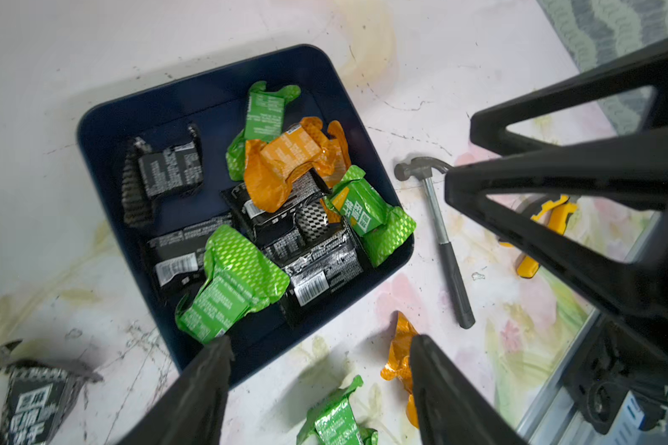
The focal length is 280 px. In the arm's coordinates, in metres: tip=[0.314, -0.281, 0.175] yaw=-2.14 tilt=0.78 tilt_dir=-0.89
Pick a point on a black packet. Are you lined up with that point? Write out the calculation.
Black packet: pixel (175, 250)
Going straight down, the gripper lands at: (266, 305)
Offset right in the picture ≈ -0.069 m
Offset up in the picture ≈ 0.040 m
Picture right, in the arm's axes = (cos(yaw), sin(yaw)) = (cos(-2.14), sin(-2.14)) = (-0.539, -0.842)
Picture up, in the arm's axes = (-sin(yaw), cos(yaw)) = (0.842, -0.539)
Move = offset right × picture right + offset up × picture up = -0.069 × (-0.539, -0.842) + 0.040 × (0.842, -0.539) = (0.071, 0.037) m
Target = tip + move = (0.314, -0.281) + (0.071, 0.037) = (0.385, -0.244) m
Length of the move = √(0.071² + 0.037²) = 0.080 m
Lined up (within 0.02 m)? 0.080 ≥ 0.02, so no
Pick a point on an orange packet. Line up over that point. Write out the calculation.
Orange packet: pixel (398, 368)
Going straight down, the gripper lands at: (266, 305)
Offset right in the picture ≈ 0.108 m
Offset up in the picture ≈ -0.048 m
Picture right, in the arm's axes = (cos(yaw), sin(yaw)) = (cos(-2.14), sin(-2.14)) = (-0.539, -0.842)
Picture up, in the arm's axes = (-sin(yaw), cos(yaw)) = (0.842, -0.539)
Move = offset right × picture right + offset up × picture up = 0.108 × (-0.539, -0.842) + (-0.048) × (0.842, -0.539) = (-0.099, -0.065) m
Target = tip + move = (0.314, -0.281) + (-0.099, -0.065) = (0.215, -0.346) m
Length of the move = √((-0.099)² + (-0.065)²) = 0.118 m
Lined up already (within 0.02 m)? 0.118 ≥ 0.02, so no
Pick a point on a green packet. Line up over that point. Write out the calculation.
Green packet: pixel (246, 284)
Going straight down, the gripper lands at: (266, 305)
Offset right in the picture ≈ -0.019 m
Offset up in the picture ≈ 0.016 m
Picture right, in the arm's axes = (cos(yaw), sin(yaw)) = (cos(-2.14), sin(-2.14)) = (-0.539, -0.842)
Picture up, in the arm's axes = (-sin(yaw), cos(yaw)) = (0.842, -0.539)
Move = offset right × picture right + offset up × picture up = -0.019 × (-0.539, -0.842) + 0.016 × (0.842, -0.539) = (0.024, 0.007) m
Target = tip + move = (0.314, -0.281) + (0.024, 0.007) = (0.338, -0.274) m
Length of the move = √(0.024² + 0.007²) = 0.025 m
Lined up already (within 0.02 m)? 0.025 ≥ 0.02, so no
